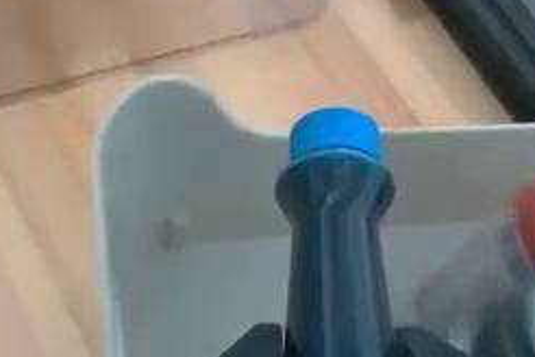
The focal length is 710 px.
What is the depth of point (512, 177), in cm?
23.4
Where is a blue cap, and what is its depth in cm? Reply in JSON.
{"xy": [333, 138], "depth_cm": 11.6}
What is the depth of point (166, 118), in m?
0.171
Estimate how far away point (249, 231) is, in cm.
22.7
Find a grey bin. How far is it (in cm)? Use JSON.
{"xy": [164, 118], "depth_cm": 17.0}
